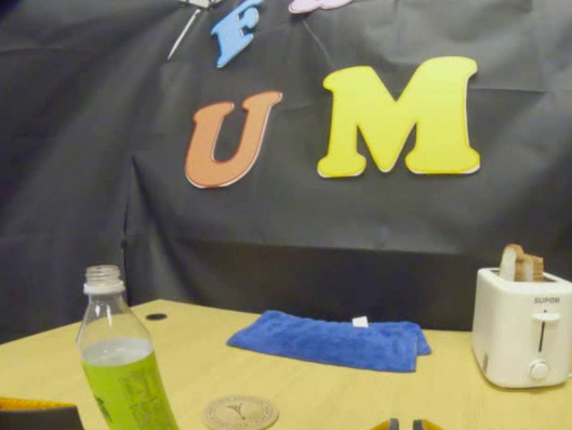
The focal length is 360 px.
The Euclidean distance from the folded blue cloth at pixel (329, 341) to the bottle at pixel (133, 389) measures forty-five centimetres.
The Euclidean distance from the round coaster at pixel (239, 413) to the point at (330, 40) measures one hundred two centimetres.
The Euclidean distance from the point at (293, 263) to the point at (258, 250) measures twelve centimetres.
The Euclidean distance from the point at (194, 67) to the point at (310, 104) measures sixty-seven centimetres.
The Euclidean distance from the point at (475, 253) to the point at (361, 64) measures sixty-one centimetres.
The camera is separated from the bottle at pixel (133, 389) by twenty centimetres.
